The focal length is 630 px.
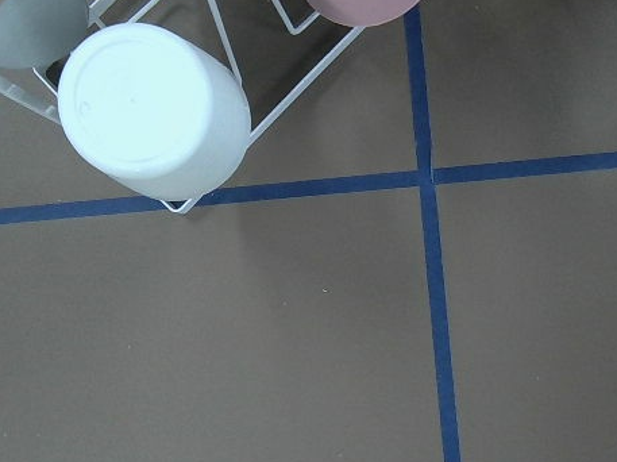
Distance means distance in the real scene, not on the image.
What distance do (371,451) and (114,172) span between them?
0.237 metres

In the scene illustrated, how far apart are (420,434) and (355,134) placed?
18.6 cm

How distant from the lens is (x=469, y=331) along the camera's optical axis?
0.377m

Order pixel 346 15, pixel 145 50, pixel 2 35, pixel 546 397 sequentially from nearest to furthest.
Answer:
pixel 145 50
pixel 2 35
pixel 346 15
pixel 546 397

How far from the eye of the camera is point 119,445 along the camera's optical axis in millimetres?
386

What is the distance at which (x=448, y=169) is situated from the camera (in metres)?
0.384

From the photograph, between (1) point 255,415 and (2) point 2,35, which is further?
(1) point 255,415

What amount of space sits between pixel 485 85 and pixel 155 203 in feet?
0.706

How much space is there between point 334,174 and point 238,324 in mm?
110

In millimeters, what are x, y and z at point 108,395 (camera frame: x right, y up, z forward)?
(-125, -102, 388)

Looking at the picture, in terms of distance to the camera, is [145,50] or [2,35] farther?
[2,35]

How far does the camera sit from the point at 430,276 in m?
0.381

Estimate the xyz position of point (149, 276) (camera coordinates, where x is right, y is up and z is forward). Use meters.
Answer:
(-0.100, -0.028, 0.391)

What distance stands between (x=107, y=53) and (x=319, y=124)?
179mm

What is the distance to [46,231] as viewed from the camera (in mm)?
397

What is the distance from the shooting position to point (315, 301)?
1.260ft

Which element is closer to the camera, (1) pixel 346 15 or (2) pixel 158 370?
(1) pixel 346 15

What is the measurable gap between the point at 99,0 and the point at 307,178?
0.172 m

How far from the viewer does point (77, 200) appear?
39.7 cm

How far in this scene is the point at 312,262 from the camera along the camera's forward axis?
0.385 m

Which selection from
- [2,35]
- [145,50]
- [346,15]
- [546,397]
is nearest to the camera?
[145,50]

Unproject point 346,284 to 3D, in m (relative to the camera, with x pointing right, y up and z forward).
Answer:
(0.023, -0.033, 0.383)

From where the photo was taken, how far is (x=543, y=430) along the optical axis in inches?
14.61
